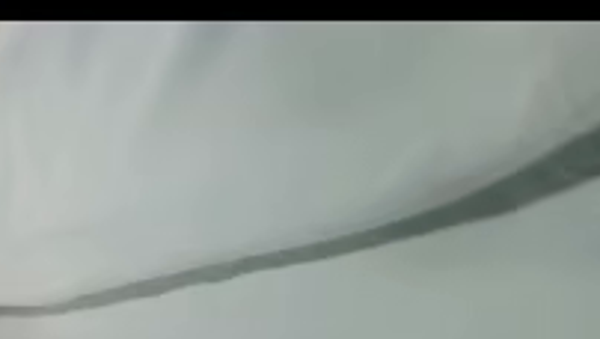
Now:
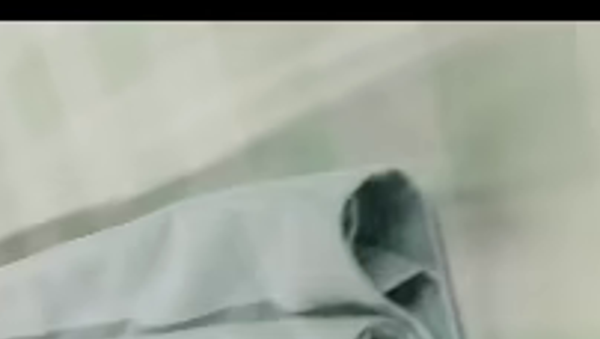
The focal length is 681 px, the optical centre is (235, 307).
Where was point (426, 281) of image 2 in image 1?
out of view
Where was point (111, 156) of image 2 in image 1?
out of view
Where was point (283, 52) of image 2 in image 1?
out of view
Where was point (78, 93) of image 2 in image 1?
out of view
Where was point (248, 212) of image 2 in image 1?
out of view
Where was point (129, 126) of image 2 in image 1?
out of view
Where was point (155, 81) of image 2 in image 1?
out of view
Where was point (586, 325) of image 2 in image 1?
out of view
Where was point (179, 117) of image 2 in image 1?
out of view
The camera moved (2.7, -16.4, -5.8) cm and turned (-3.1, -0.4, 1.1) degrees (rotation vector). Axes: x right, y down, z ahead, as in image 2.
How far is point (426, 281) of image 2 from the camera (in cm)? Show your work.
Same point in image 1: out of view, so can't triangulate
Depth ≈ 22.7 cm
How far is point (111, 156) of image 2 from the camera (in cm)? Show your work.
Same point in image 1: out of view, so can't triangulate
Depth ≈ 32.2 cm
